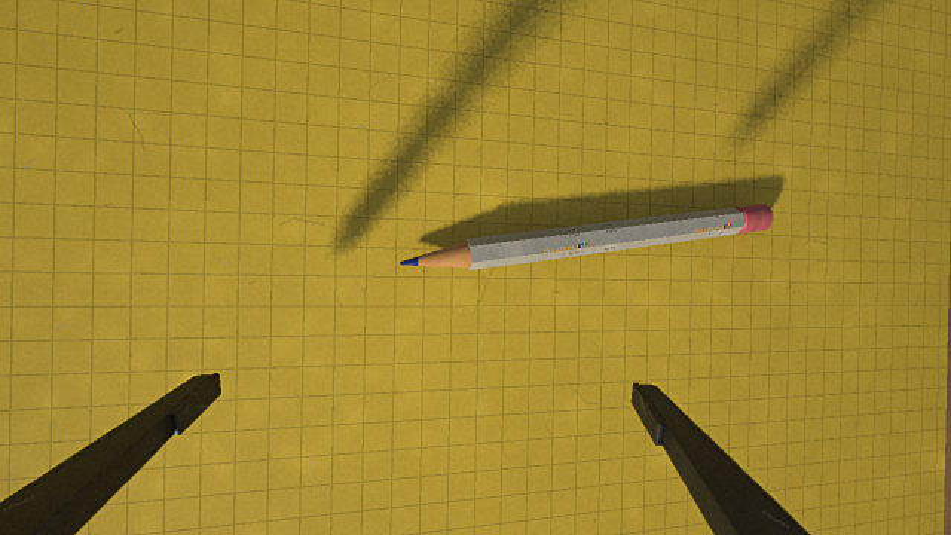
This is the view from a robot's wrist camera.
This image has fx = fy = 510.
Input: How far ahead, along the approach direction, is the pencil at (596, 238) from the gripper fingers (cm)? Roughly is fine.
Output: 5cm
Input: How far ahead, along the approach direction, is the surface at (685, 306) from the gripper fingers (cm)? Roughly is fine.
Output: 6cm
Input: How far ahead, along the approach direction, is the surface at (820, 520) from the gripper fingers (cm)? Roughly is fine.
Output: 5cm
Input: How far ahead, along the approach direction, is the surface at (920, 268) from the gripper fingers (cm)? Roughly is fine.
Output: 9cm
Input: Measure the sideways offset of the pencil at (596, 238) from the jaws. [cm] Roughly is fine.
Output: 5cm right
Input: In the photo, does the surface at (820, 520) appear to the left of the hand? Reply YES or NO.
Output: NO
